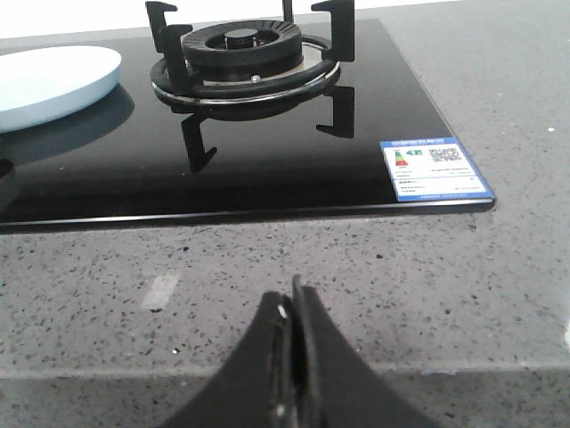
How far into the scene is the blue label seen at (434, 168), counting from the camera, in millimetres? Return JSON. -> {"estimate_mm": 243}
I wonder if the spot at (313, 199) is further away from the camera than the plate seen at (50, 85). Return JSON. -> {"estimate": false}
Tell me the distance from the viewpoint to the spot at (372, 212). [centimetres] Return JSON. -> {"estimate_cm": 22.3}
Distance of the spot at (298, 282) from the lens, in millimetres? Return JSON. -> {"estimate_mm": 165}
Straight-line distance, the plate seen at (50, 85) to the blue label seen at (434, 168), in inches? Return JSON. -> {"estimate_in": 14.3}
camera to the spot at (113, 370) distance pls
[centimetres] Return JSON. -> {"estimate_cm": 16.1}
